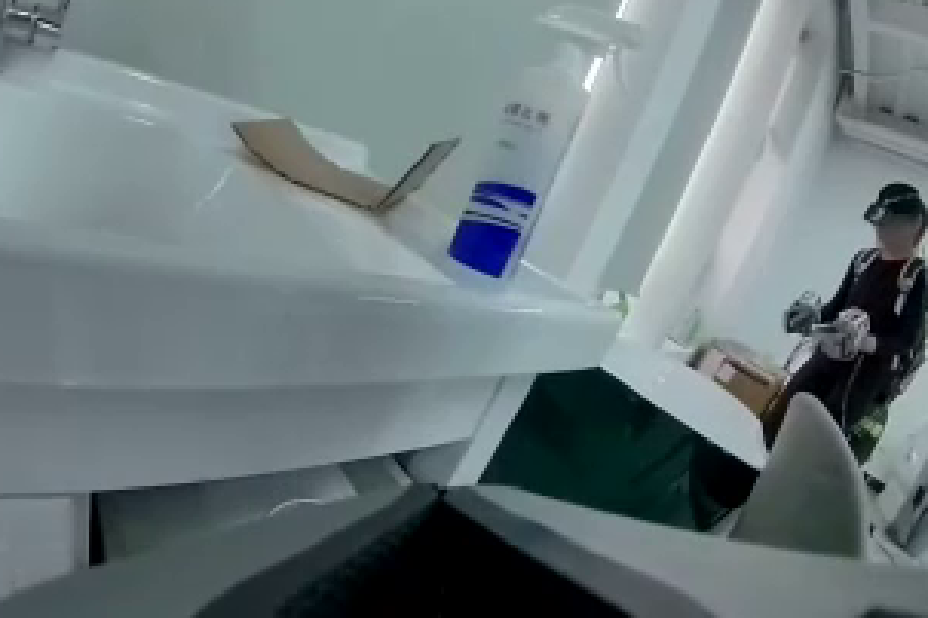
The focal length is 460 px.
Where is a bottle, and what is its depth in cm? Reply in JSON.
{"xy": [543, 108], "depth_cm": 34.7}
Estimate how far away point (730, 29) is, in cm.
189.0
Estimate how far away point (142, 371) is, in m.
0.147
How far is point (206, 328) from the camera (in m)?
0.157
